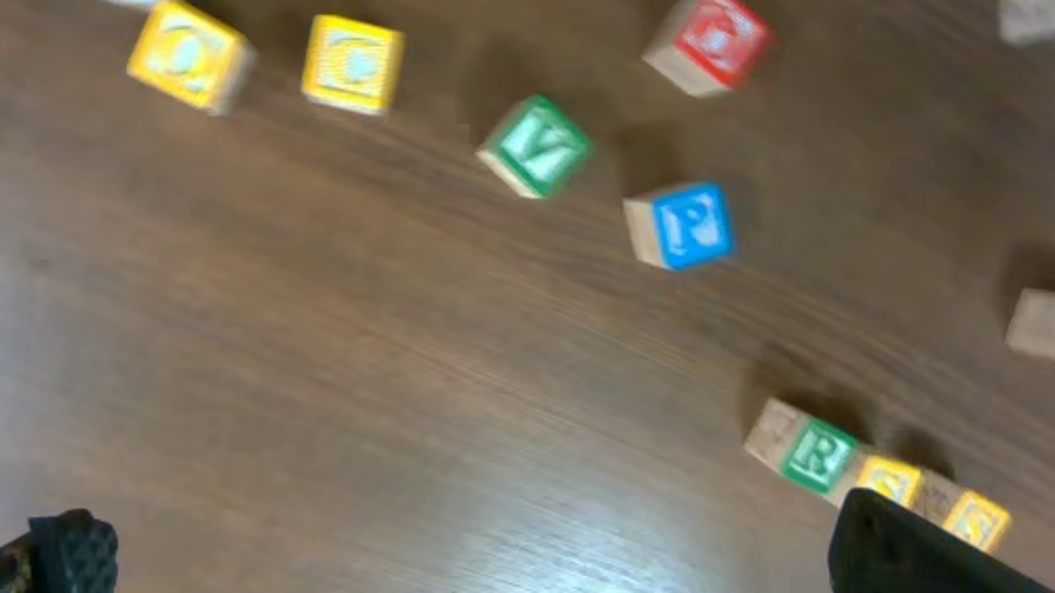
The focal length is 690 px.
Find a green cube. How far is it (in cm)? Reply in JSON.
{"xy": [539, 146], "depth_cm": 27.6}
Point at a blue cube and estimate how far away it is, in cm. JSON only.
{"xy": [678, 220], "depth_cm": 28.9}
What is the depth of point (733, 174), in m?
0.320
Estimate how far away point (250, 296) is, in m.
0.301
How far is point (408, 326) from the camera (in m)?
0.313
